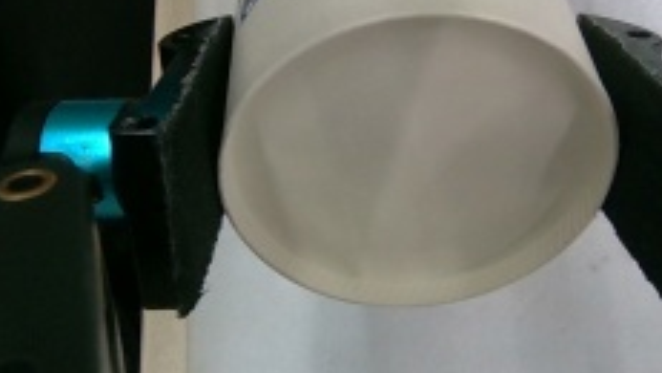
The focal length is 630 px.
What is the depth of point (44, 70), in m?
0.311
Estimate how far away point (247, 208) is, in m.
0.083
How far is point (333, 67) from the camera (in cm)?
7.2
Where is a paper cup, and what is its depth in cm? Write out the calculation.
Pixel: (419, 147)
Edge pixels: (236, 38), (580, 38)
Span in the image = 580 − 236 = 344 px
Physical span ≈ 4.4 cm
Depth = focal length × physical span ÷ span in the image = 630 × 4.4 ÷ 344 = 8.1 cm
